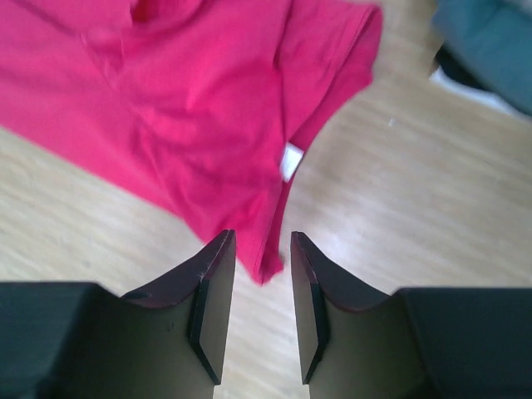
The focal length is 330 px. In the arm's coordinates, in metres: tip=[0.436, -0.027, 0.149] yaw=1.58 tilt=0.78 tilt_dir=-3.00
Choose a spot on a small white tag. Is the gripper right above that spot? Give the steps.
Small white tag: pixel (293, 157)
Spot straight below the gripper: (284, 203)
Offset right in the picture ≈ 0.007 m
Offset up in the picture ≈ 0.039 m
Picture right, in the arm's axes = (cos(yaw), sin(yaw)) = (cos(1.58), sin(1.58)) = (-0.009, 1.000)
Picture up, in the arm's axes = (-sin(yaw), cos(yaw)) = (-1.000, -0.009)
Move = offset right × picture right + offset up × picture up = 0.007 × (-0.009, 1.000) + 0.039 × (-1.000, -0.009) = (-0.039, 0.007) m
Target = tip + move = (0.436, -0.027) + (-0.039, 0.007) = (0.397, -0.020) m
Distance to move = √((-0.039)² + 0.007²) = 0.040 m
Lined up (within 0.02 m)? 0.040 ≥ 0.02, so no
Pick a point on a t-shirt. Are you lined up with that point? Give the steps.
T-shirt: pixel (178, 100)
Spot straight below the gripper: (284, 203)
Offset right in the picture ≈ -0.091 m
Offset up in the picture ≈ 0.088 m
Picture right, in the arm's axes = (cos(yaw), sin(yaw)) = (cos(1.58), sin(1.58)) = (-0.009, 1.000)
Picture up, in the arm's axes = (-sin(yaw), cos(yaw)) = (-1.000, -0.009)
Move = offset right × picture right + offset up × picture up = -0.091 × (-0.009, 1.000) + 0.088 × (-1.000, -0.009) = (-0.087, -0.092) m
Target = tip + move = (0.436, -0.027) + (-0.087, -0.092) = (0.349, -0.119) m
Distance to move = √((-0.087)² + (-0.092)²) = 0.127 m
Lined up (within 0.02 m)? 0.127 ≥ 0.02, so no
